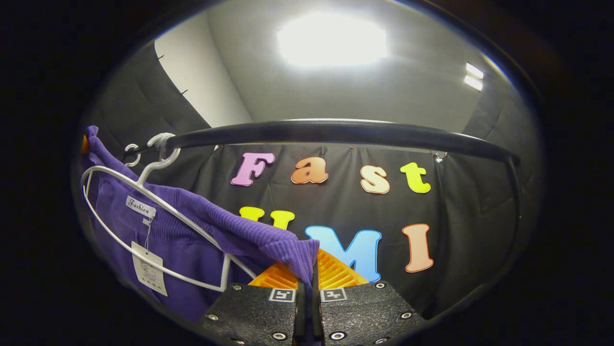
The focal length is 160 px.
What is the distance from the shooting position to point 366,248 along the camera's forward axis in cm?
55.0

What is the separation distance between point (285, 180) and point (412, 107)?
2008 millimetres

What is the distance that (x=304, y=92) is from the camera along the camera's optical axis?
179.8 centimetres

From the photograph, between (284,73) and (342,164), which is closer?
(342,164)

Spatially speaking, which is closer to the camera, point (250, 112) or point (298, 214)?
point (298, 214)

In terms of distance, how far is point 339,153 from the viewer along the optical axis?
1056 millimetres

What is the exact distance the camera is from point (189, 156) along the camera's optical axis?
0.94 meters

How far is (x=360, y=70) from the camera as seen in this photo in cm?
131.8

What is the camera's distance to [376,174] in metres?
0.86

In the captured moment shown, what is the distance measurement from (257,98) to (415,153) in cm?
225.6

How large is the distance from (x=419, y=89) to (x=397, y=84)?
319 millimetres

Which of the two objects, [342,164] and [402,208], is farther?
[342,164]

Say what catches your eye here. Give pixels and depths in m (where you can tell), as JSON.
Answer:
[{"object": "hanger", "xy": [163, 203]}, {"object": "rail", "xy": [336, 132], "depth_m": 0.089}]

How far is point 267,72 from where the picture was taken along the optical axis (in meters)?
1.56

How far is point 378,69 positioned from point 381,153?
1.28 metres

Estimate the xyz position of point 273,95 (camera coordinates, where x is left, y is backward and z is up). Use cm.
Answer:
(50.7, -193.9, 134.5)

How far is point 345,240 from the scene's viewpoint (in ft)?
1.96

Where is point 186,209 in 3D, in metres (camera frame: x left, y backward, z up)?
(0.141, -0.134, -0.043)
